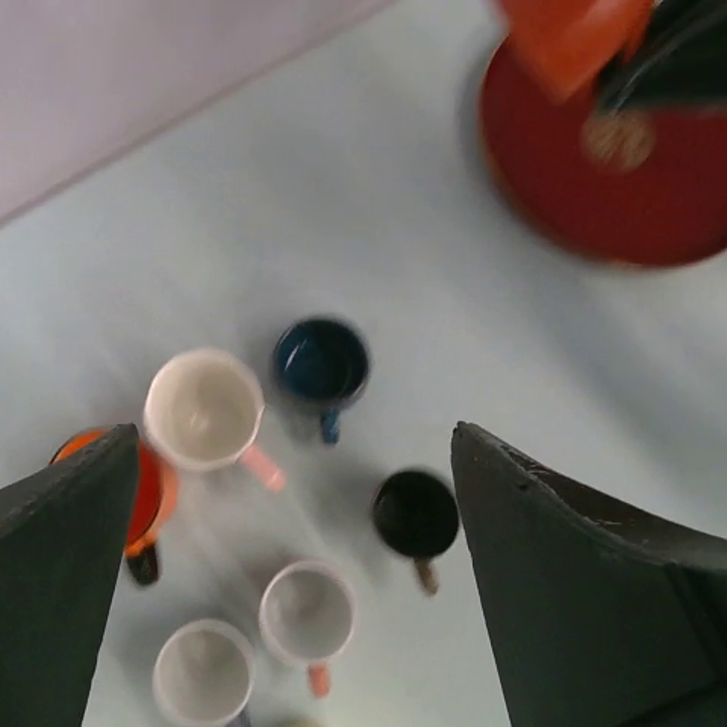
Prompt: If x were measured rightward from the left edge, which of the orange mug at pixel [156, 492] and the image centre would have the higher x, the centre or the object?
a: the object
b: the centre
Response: b: the centre

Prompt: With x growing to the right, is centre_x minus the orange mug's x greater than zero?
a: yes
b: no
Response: a: yes

